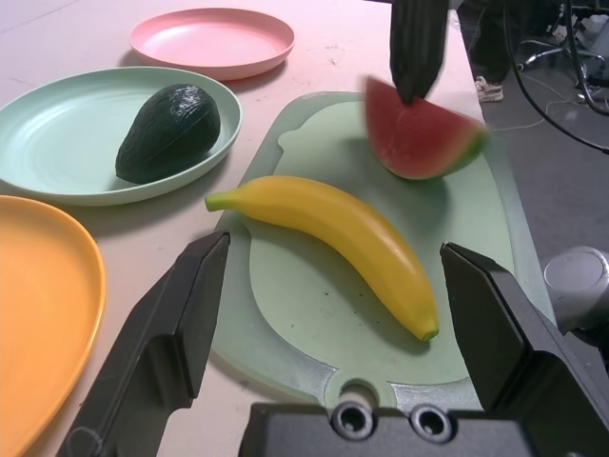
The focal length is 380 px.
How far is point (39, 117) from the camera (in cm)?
32.8
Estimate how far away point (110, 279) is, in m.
0.24
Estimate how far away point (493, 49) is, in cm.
215.0
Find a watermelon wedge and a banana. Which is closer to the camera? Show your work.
Watermelon wedge: pixel (422, 140), depth ~ 27.3 cm
Banana: pixel (311, 207), depth ~ 24.8 cm
Depths: 24.8 < 27.3
Answer: banana
